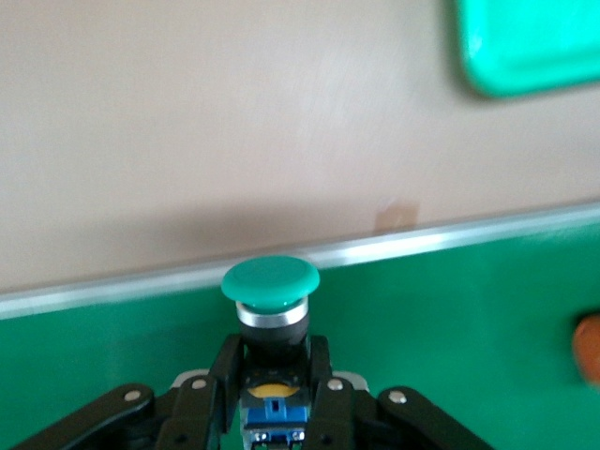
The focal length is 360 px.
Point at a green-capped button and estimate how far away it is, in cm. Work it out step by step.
Pixel: (267, 283)
Edges: (221, 283), (318, 283)
Span in the image = 318 - 221 = 97 px
True span ≈ 3.7 cm
Distance from the camera = focal length · true span / span in the image = 360 · 3.7 / 97 = 13.7 cm
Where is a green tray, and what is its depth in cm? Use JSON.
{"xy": [459, 313], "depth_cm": 23.9}
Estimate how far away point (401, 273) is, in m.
0.23
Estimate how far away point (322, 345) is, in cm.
14.7
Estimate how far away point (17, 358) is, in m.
0.24
